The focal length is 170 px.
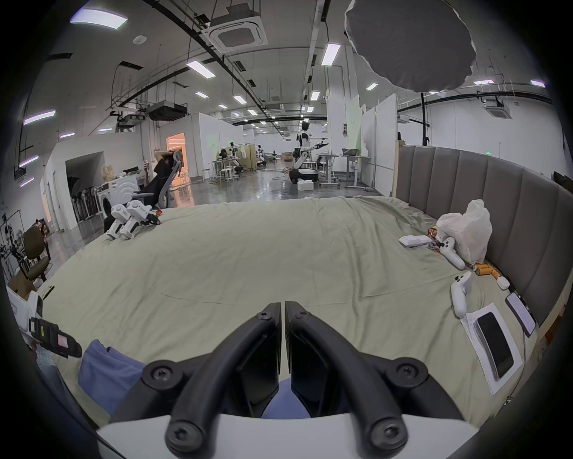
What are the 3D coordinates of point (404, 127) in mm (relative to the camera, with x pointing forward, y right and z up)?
(5716, 5498, 4771)

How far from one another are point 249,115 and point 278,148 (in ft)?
6.87

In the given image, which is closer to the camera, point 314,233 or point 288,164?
point 314,233

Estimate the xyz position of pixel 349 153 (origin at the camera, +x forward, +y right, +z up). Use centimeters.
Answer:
(326.1, 134.6, 164.7)

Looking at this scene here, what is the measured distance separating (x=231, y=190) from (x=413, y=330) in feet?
13.99

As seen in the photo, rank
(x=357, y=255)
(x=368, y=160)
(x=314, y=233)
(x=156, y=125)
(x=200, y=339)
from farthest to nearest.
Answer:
(x=156, y=125), (x=368, y=160), (x=314, y=233), (x=357, y=255), (x=200, y=339)

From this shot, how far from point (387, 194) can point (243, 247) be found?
278.0 centimetres

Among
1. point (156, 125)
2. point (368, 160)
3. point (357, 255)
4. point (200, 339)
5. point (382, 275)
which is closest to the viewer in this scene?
point (200, 339)

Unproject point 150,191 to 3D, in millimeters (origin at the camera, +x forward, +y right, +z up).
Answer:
(1351, -1407, 395)

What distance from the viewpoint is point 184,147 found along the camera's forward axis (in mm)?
5567

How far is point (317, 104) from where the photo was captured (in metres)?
5.81

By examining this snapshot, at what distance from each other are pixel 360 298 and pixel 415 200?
2.529ft

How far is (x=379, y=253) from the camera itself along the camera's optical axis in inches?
17.30

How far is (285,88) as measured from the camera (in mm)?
5643

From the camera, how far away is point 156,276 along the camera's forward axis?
37.7cm

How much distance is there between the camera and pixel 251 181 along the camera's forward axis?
187.47 inches

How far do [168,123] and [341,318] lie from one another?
8.41 metres

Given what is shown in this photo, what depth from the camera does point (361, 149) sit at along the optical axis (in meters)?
3.15

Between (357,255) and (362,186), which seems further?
(362,186)

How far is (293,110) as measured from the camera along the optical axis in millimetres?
6223

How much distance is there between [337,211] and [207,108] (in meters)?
7.85

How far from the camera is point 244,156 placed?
6.31 m
